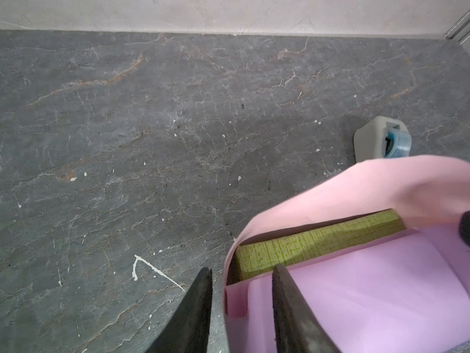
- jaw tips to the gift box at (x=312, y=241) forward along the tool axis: 4 cm
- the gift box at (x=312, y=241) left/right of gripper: right
